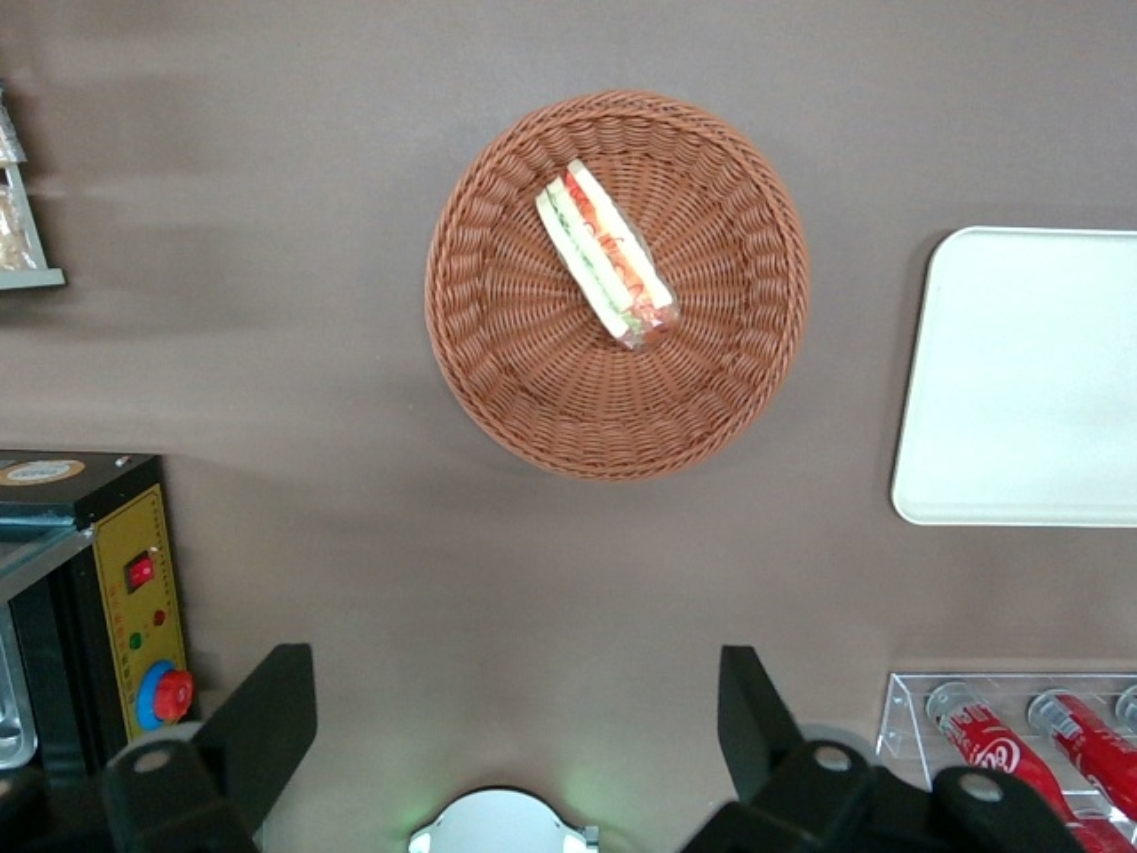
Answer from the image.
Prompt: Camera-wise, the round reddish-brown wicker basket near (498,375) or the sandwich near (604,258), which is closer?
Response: the sandwich

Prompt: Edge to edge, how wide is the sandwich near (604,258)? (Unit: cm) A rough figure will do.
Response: 5cm

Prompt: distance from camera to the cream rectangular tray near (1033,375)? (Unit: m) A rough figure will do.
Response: 0.61m

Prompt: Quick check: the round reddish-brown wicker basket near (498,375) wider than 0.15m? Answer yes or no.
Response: yes

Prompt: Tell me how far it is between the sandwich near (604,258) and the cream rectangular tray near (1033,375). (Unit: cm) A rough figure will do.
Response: 42cm

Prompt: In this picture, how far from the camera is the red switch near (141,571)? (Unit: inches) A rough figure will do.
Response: 23in

